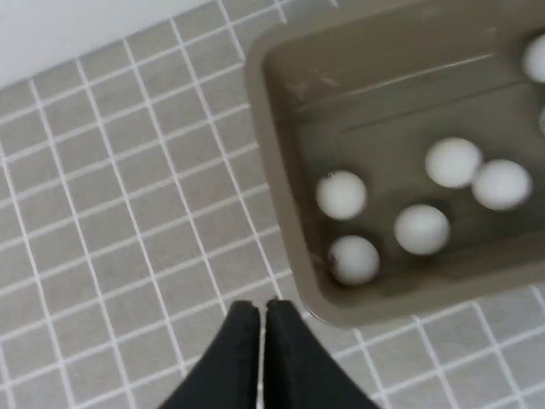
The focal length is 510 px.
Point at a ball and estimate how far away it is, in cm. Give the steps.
Location: (420, 223)
Edges: (394, 230), (449, 230)
Size in the image = 449 - 394 = 55 px
Actual size: about 4.1 cm
Depth = focal length * actual size / size in the image = 510 * 4.1 / 55 = 38.0 cm
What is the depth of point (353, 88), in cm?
44.2
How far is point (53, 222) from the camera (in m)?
0.451
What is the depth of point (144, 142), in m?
0.457
